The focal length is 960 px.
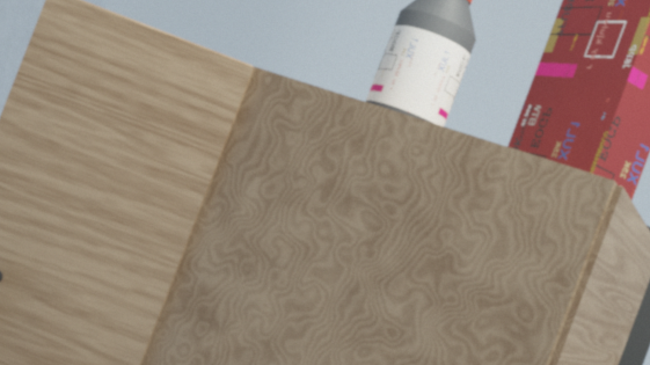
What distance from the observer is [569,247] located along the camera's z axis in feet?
1.492

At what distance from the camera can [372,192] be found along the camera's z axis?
0.502 meters

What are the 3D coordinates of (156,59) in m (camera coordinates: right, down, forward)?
(-0.093, -0.068, 0.540)

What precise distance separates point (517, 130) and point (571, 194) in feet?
0.660

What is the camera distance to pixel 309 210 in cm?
51.4

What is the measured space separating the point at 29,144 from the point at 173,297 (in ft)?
0.377

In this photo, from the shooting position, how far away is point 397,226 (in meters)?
0.492

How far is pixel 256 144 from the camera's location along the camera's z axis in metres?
0.535

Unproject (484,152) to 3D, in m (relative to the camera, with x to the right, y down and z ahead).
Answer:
(0.081, -0.015, 0.481)

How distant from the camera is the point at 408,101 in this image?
0.594m

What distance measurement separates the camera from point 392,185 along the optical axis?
49.8 centimetres

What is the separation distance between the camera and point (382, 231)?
1.625ft
